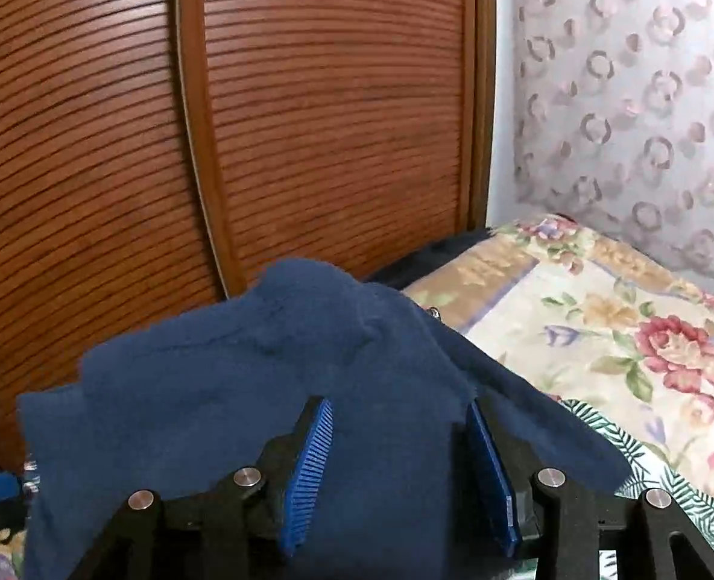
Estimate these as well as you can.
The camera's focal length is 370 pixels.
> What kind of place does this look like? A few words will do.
A bedroom, by a bed
> I'd like the distance from the camera to the floral quilt at x=673, y=336.
about 59.4 centimeters
> Order the slatted wooden wardrobe at x=281, y=113 and pixel x=520, y=198 by distance to the camera: which is closest?
the slatted wooden wardrobe at x=281, y=113
> Please report the distance between the lens and pixel x=445, y=231.
about 114.9 centimeters
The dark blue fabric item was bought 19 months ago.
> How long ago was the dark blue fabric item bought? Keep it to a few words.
19 months ago
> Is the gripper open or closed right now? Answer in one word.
Open
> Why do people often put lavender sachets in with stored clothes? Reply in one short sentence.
They make the clothes smell fresh and help keep moths away.
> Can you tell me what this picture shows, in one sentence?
A black gripper with blue pads is in front of a piece of dark blue fabric, with floral bedding and a slatted brown wooden panel behind it.
> What's the as-the-crow-flies distance from pixel x=215, y=119 to the floral quilt at x=673, y=336?
about 99.9 centimeters
